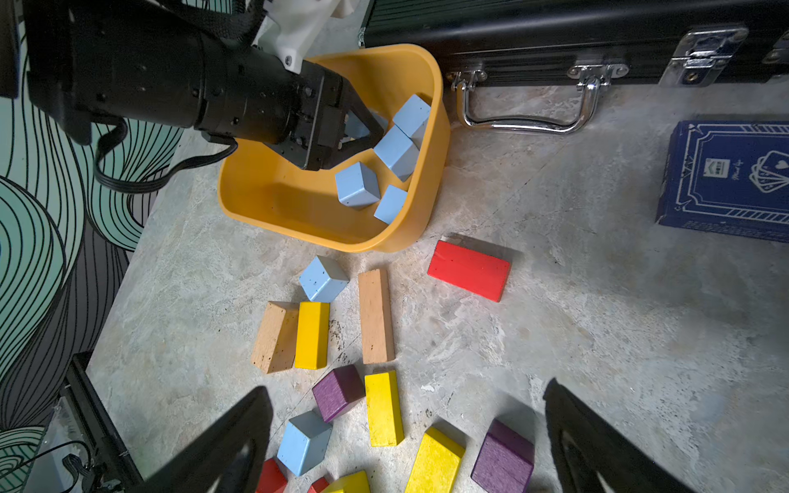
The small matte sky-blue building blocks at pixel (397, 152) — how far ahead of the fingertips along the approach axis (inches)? 7.5 inches in the pointing direction.
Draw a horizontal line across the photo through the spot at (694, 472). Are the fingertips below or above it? The fingertips appear above the spot at (694, 472) in the photo.
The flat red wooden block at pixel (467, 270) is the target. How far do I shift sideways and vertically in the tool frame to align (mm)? The in-plane displacement from the gripper axis to the flat red wooden block at pixel (467, 270) amounts to 51 millimetres right and 26 millimetres down.
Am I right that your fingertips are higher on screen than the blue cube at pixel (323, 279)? No.
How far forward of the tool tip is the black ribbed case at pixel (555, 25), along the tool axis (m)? The black ribbed case at pixel (555, 25) is 0.161 metres ahead.
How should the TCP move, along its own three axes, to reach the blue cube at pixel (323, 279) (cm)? In the end effector's own frame, reaching the blue cube at pixel (323, 279) takes a move of 7.3 centimetres left, 5.4 centimetres down and 15.2 centimetres forward.
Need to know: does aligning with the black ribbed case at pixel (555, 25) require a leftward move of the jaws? No.
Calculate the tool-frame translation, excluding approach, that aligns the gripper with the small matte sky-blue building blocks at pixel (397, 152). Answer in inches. The sideways and vertical offset from the gripper's axis to the small matte sky-blue building blocks at pixel (397, 152) is 0.2 inches left and 1.8 inches up.
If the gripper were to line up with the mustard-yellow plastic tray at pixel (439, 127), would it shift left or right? Right, as far as I can tell.
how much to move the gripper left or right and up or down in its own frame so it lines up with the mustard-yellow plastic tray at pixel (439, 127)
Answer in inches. Aligning the claw with the mustard-yellow plastic tray at pixel (439, 127) in the gripper frame takes 1.1 inches right and 2.6 inches up.
